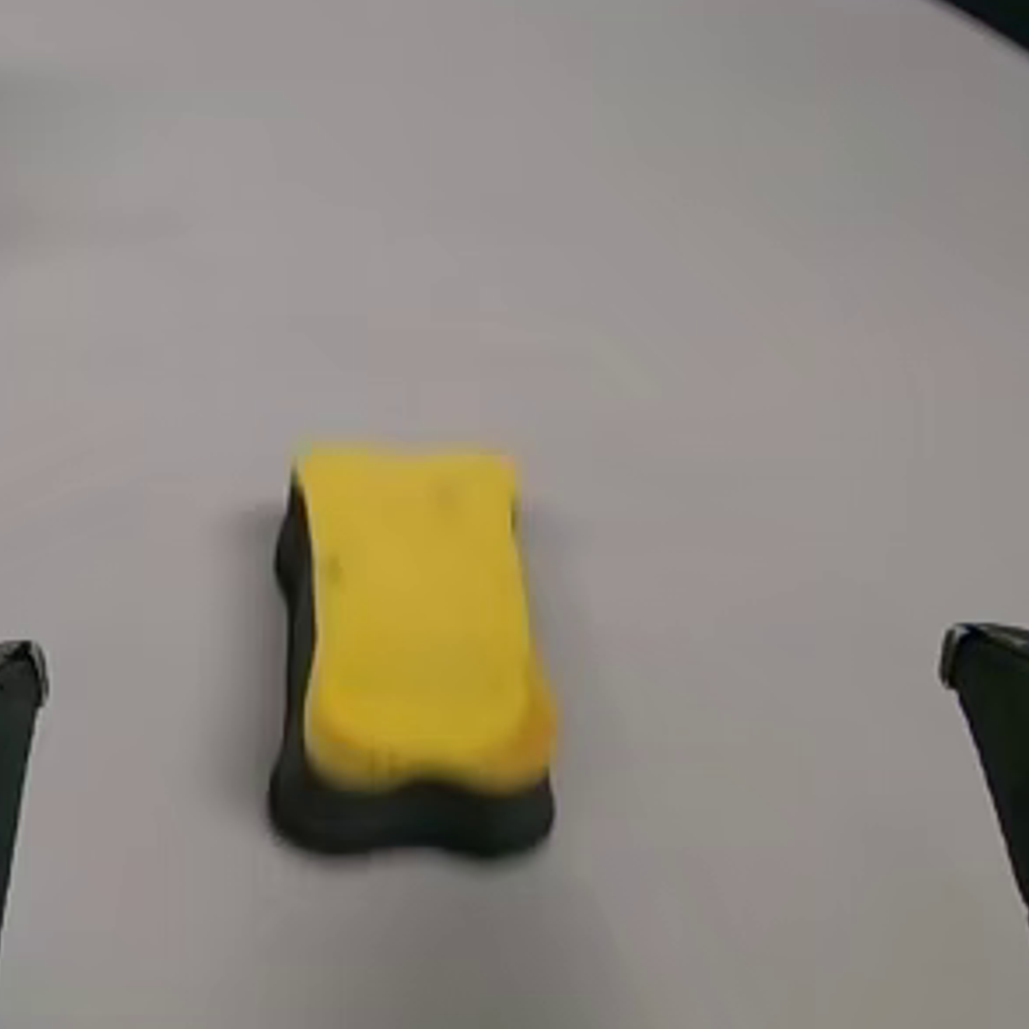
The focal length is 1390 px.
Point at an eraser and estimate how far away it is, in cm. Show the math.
Location: (411, 645)
Edge pixels: (288, 649), (537, 655)
Span in pixels = sqrt((537 - 288)**2 + (655 - 649)**2) = 249 px
Physical span ~ 3.5 cm
Depth = focal length * physical span / span in pixels = 1390 * 3.5 / 249 = 19.5 cm
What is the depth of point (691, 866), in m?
0.189
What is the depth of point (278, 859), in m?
0.186
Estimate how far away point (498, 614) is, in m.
0.201
